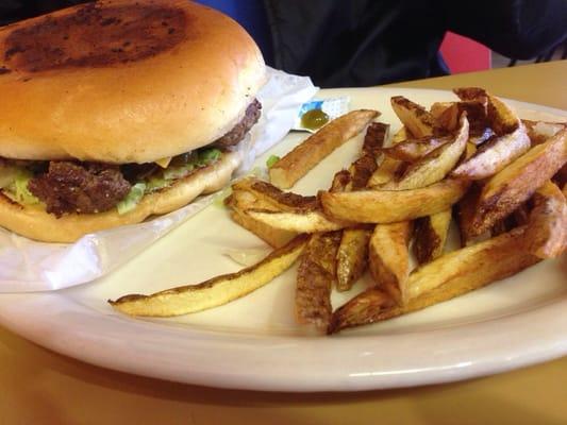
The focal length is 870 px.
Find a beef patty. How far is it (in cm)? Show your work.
Pixel: (104, 177)
Edges: (34, 194), (255, 122)
Apparent span = √((255 - 34)² + (194 - 122)²) = 232 px
Physical span ≈ 9.1 cm
Distance = focal length × physical span / apparent span = 870 × 9.1 / 232 = 34.1 cm
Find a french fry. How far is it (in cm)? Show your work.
Pixel: (440, 281)
Edges: (328, 327), (528, 253)
Apparent span = √((528 - 328)² + (327 - 253)²) = 213 px
Physical span ≈ 7.0 cm
Distance = focal length × physical span / apparent span = 870 × 7.0 / 213 = 28.6 cm
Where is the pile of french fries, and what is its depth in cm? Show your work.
Pixel: (398, 215)
Edges: (114, 304), (564, 160)
Apparent span = √((564 - 114)² + (304 - 160)²) = 472 px
Physical span ≈ 16.3 cm
Distance = focal length × physical span / apparent span = 870 × 16.3 / 472 = 30.0 cm
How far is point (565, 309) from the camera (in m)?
0.273
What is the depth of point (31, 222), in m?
0.351
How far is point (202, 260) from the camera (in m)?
0.341
